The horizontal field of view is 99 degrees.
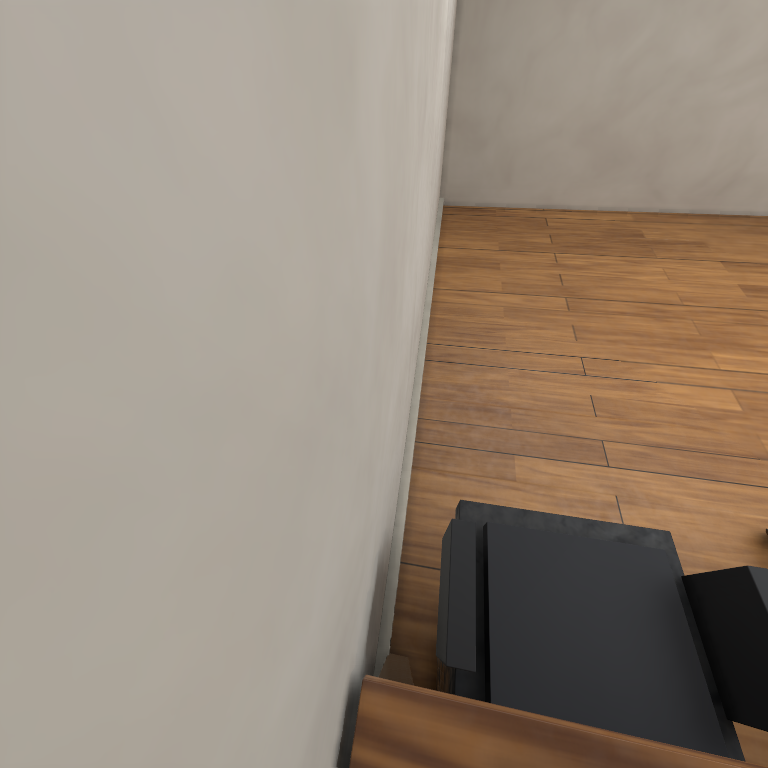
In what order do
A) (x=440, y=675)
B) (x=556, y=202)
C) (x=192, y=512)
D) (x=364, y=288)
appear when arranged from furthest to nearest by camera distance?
(x=556, y=202), (x=440, y=675), (x=364, y=288), (x=192, y=512)

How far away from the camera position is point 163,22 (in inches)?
2.94

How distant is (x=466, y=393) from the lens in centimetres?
170.6

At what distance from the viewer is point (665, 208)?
2658mm

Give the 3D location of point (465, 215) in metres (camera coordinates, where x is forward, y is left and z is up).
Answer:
(2.802, -0.708, 1.463)

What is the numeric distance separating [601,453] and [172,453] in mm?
1768

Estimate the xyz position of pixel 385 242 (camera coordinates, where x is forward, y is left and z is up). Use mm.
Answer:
(397, -2, 174)

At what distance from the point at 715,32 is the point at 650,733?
3343 mm

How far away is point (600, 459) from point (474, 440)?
55.8cm

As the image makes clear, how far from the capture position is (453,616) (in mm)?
582

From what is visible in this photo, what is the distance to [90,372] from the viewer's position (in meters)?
0.067

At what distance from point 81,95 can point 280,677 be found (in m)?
0.269

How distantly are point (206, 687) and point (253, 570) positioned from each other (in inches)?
1.55

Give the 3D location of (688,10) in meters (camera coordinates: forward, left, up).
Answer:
(1.852, -1.748, 2.144)

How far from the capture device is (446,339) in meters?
1.942

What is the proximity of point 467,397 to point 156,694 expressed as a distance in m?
1.673

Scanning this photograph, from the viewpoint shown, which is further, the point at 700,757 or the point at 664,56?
the point at 664,56

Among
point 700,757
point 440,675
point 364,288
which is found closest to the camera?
point 364,288

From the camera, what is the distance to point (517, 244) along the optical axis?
250.4cm

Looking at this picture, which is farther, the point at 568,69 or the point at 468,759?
the point at 568,69

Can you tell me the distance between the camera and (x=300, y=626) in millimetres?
225

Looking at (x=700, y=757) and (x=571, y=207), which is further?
(x=571, y=207)

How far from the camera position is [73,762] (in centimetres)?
7.2
